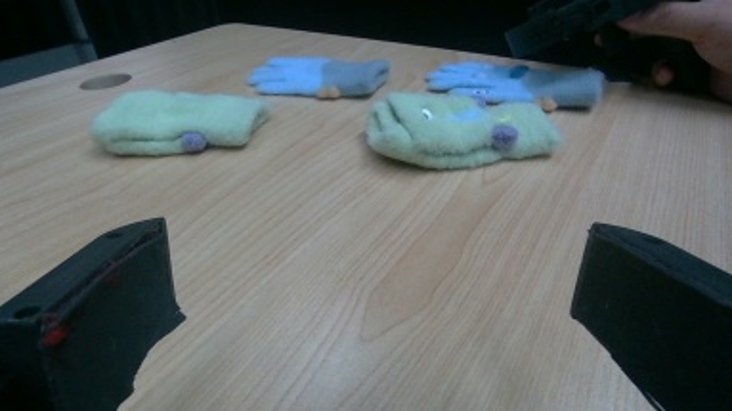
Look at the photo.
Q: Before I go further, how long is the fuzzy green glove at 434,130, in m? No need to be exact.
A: roughly 0.12 meters
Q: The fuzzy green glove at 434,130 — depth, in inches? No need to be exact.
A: roughly 10 inches
